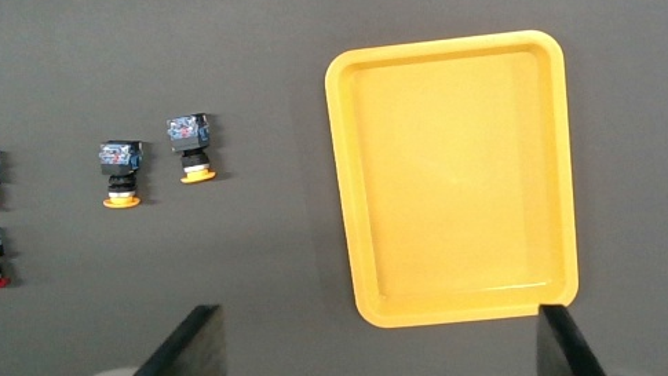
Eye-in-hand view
Test: the yellow tray at [449, 127] width greater than 100 mm?
Answer: yep
